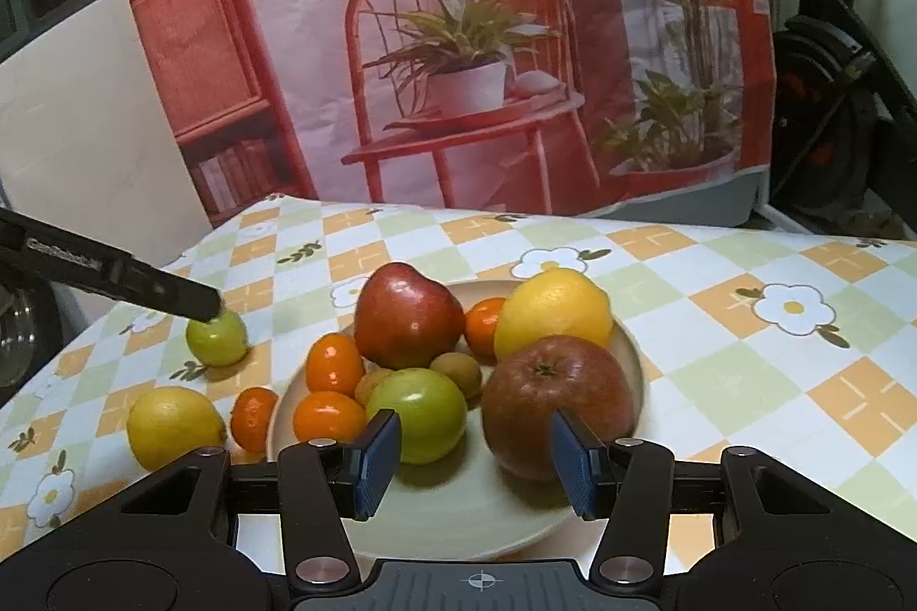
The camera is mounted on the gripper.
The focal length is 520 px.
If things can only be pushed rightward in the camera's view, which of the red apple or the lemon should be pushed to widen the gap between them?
The red apple

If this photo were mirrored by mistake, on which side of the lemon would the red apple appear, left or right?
Left

